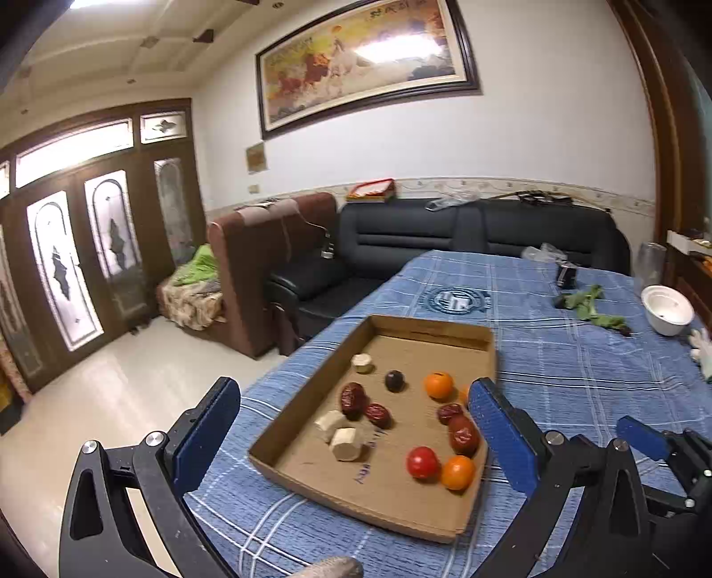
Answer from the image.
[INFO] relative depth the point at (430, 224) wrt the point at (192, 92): -0.86m
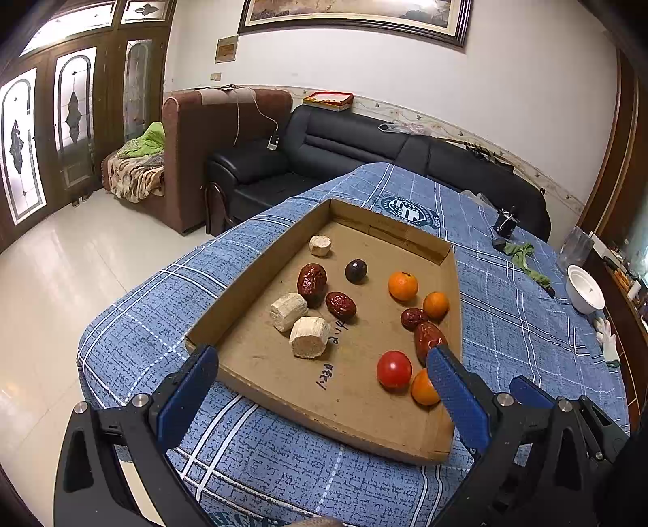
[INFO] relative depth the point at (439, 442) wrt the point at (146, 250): -1.19m
